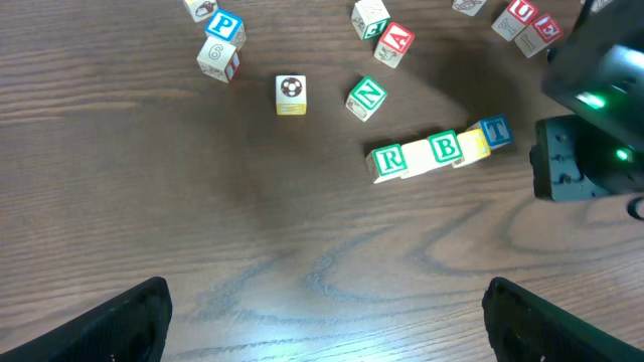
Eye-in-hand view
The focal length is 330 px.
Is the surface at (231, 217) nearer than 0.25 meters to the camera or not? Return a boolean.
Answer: false
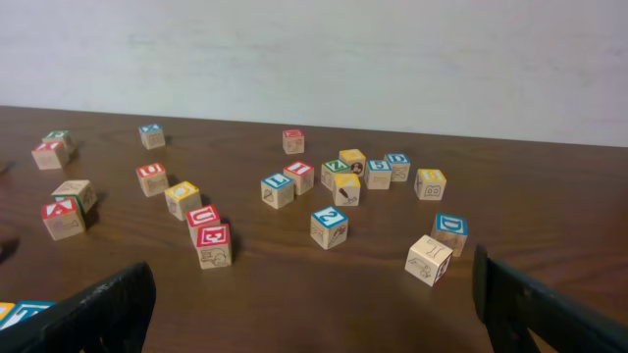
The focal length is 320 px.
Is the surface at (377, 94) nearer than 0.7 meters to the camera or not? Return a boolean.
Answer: true
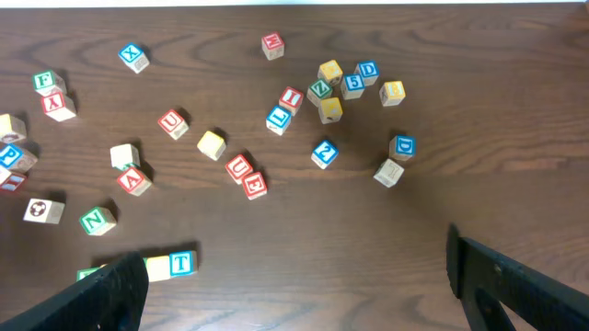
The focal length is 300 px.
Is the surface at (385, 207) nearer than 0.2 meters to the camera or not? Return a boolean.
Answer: false
